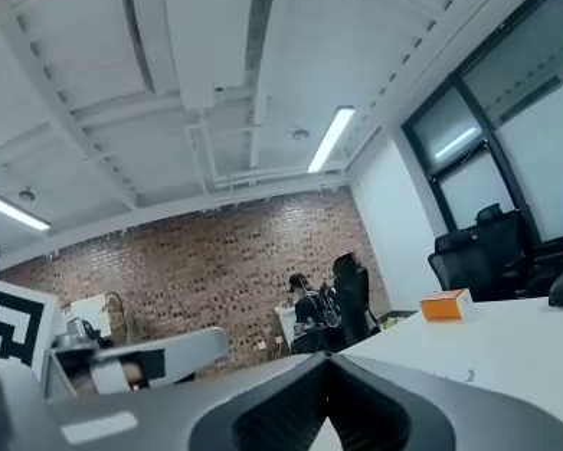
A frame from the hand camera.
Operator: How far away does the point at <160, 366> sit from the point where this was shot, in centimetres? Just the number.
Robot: 12.3
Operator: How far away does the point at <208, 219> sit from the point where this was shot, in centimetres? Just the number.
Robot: 310.9
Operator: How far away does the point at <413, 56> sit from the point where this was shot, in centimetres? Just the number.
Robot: 167.8
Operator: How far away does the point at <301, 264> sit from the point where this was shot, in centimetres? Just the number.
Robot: 307.1
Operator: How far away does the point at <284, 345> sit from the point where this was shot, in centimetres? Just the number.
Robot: 266.2
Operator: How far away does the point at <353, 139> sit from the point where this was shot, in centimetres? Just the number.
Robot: 303.7
